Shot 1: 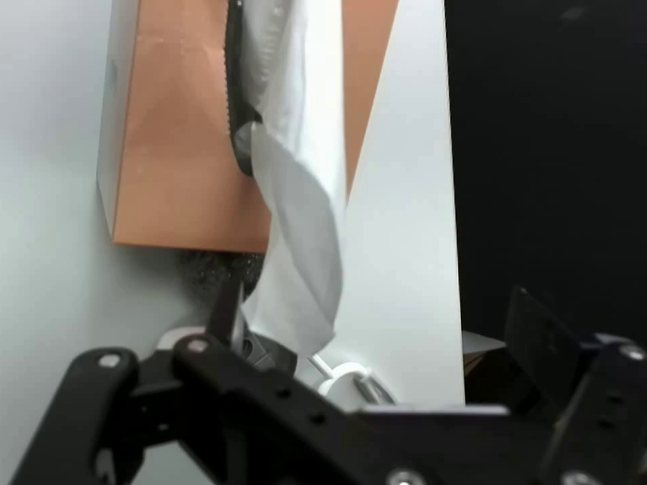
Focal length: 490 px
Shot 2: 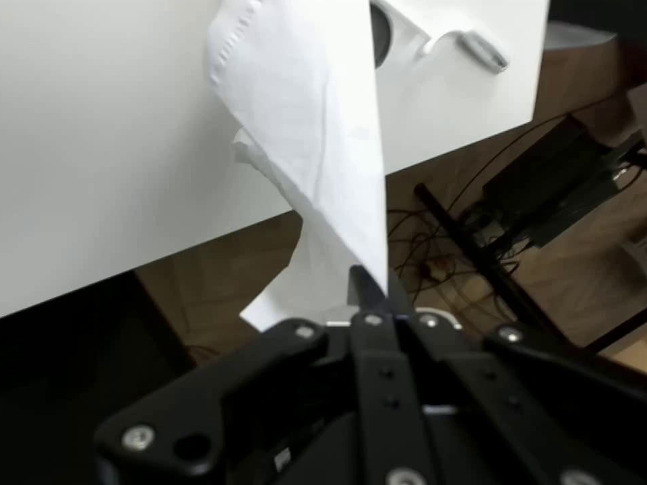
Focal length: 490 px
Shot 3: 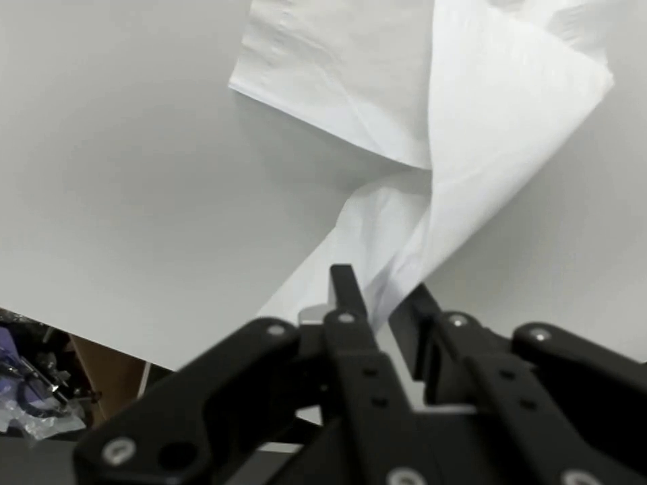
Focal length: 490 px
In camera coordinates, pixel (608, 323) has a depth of 472 millimeters.
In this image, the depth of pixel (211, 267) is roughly 404 millimeters.
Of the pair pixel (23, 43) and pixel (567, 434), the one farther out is pixel (23, 43).
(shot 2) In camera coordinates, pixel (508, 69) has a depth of 619 millimeters.
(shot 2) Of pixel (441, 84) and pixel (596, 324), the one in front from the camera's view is pixel (441, 84).
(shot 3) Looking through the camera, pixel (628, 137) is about 329 millimeters away.
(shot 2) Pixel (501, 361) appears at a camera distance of 117 millimeters.
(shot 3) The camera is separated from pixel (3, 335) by 952 millimeters.
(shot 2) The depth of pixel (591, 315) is 3042 millimeters.
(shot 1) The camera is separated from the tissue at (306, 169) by 144 millimeters.
